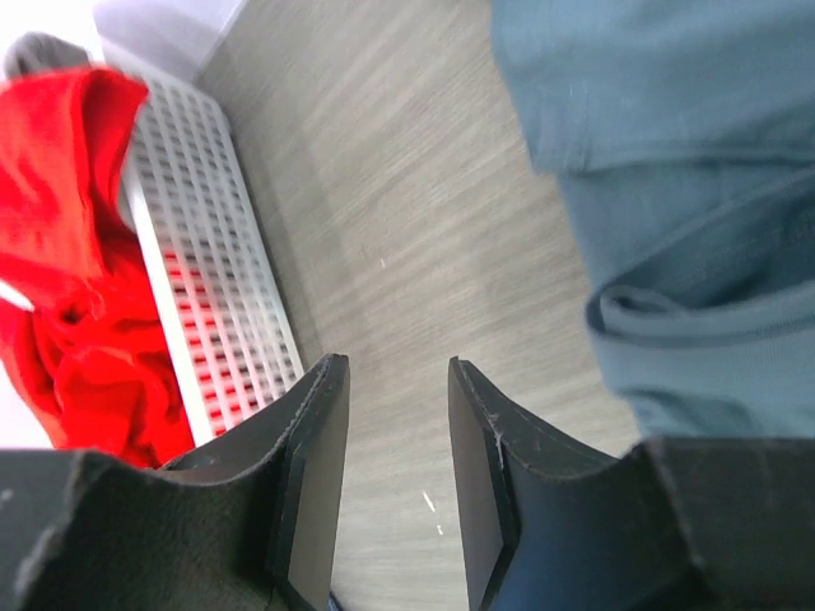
**Question:** What's the spacing between the jaw tips and the blue-grey cloth at pixel (666, 111)? Round it. Tell me briefly.
**Answer:** The blue-grey cloth at pixel (666, 111) is located 14 cm from the end effector's fingertips.

**Question:** Is the grey cloth at pixel (38, 51) less than 10 cm from where the fingers end?
**Answer:** no

